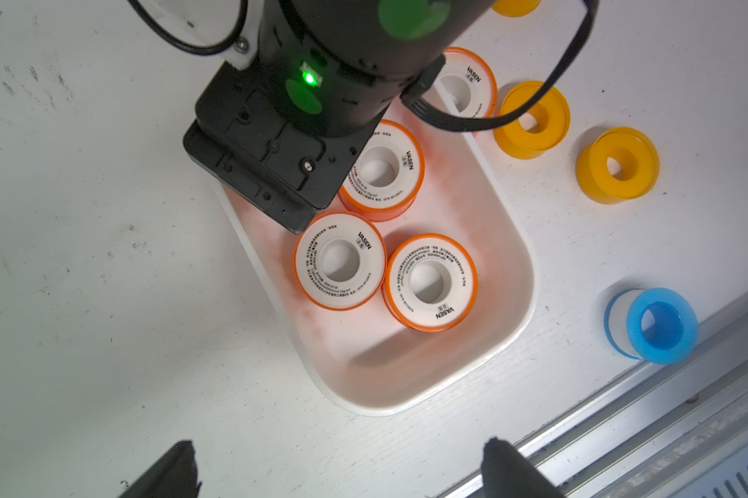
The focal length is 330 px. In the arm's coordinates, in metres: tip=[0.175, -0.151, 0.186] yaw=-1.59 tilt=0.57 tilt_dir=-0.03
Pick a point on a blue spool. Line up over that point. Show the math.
Blue spool: pixel (661, 326)
Where the gripper would land: (350, 361)
Offset right in the image ~ 0.248 m
Offset up in the image ~ 0.025 m
Image right, in the arm's axes = (cos(yaw), sin(yaw)) = (cos(-1.59), sin(-1.59)) = (-0.019, -1.000)
Image up, in the arm's axes = (-sin(yaw), cos(yaw)) = (1.000, -0.019)
Move = offset right * image right + offset up * image up = 0.248 * (-0.019, -1.000) + 0.025 * (1.000, -0.019) = (0.020, -0.248) m
Target = tip + move = (0.175, -0.151) + (0.020, -0.248) = (0.195, -0.399) m
Distance to move = sqrt(0.020**2 + (-0.248)**2) = 0.249 m
Lined up to begin with (within 0.02 m)? 0.249 >= 0.02, so no
